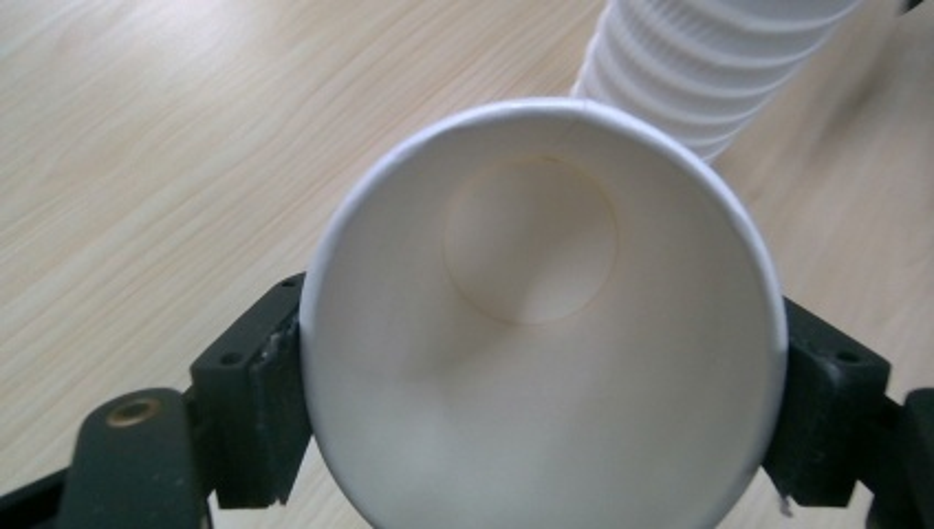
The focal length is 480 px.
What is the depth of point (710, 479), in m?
0.079
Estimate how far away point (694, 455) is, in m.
0.082
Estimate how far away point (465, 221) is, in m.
0.118
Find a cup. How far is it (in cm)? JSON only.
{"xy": [542, 316], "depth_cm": 13.1}
